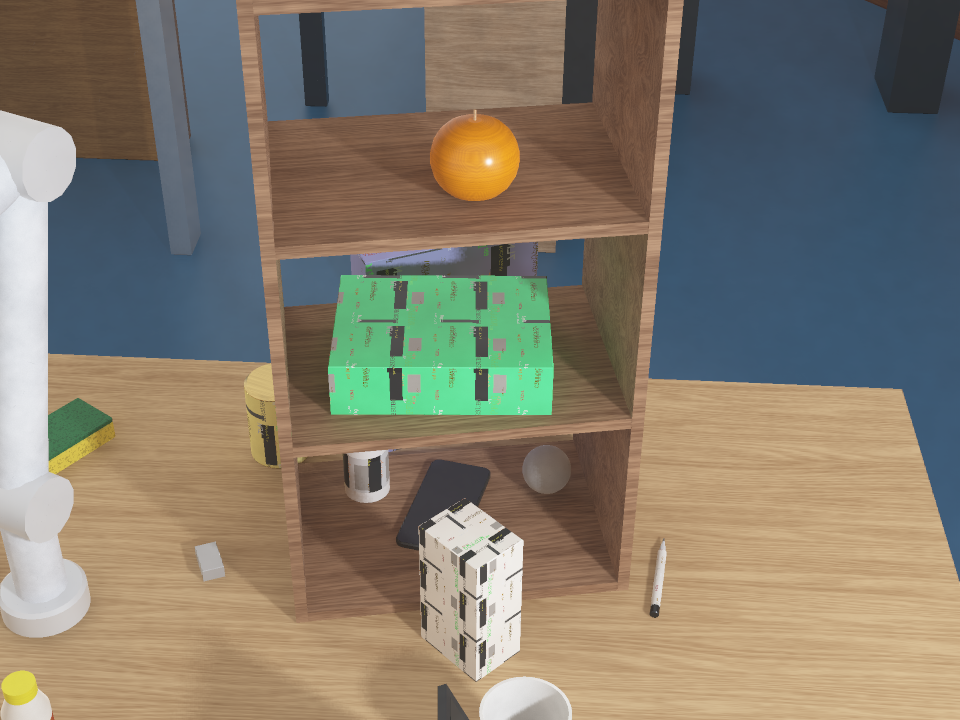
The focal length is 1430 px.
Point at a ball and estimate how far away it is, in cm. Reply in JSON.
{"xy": [546, 469], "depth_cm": 163.7}
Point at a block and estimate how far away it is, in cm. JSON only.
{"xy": [209, 561], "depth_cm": 157.4}
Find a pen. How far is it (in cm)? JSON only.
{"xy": [658, 581], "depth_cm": 156.1}
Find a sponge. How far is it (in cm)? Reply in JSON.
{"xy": [76, 433], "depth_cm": 173.0}
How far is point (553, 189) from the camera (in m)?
1.339
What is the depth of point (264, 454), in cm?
171.3
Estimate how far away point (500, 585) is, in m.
1.405
